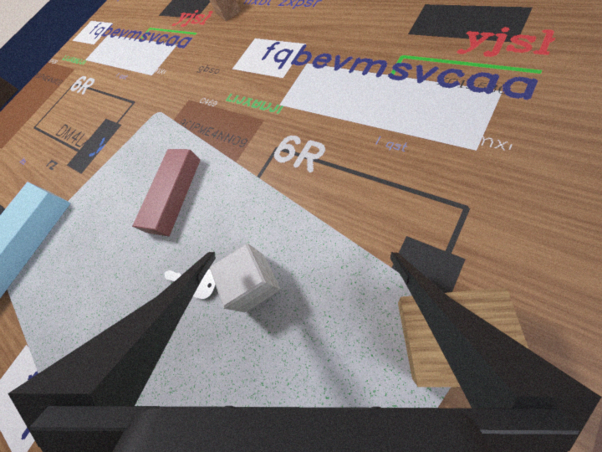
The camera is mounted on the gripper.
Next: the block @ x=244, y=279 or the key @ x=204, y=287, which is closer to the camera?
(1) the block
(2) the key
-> (1)
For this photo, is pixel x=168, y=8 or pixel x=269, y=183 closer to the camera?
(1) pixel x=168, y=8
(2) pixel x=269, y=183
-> (2)
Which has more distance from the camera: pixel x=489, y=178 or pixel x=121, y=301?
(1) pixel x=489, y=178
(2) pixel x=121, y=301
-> (2)
